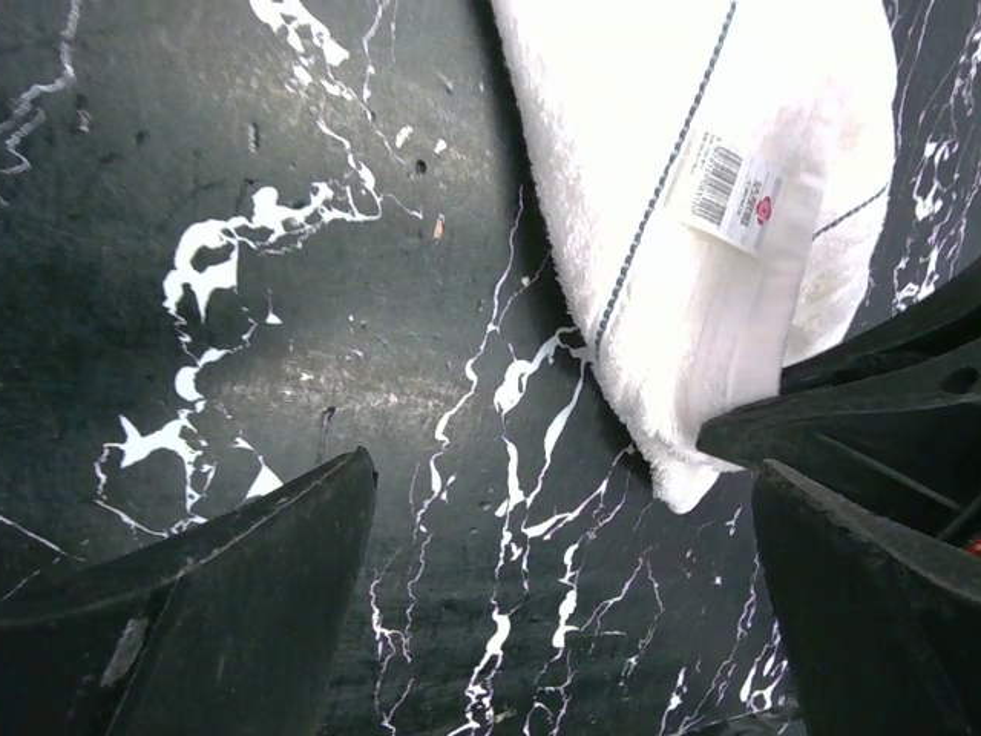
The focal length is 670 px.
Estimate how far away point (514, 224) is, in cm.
22.1
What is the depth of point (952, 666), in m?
0.068
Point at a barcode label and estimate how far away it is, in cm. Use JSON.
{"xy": [716, 184], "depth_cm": 20.6}
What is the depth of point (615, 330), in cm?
21.4
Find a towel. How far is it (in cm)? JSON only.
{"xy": [707, 121], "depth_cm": 20.0}
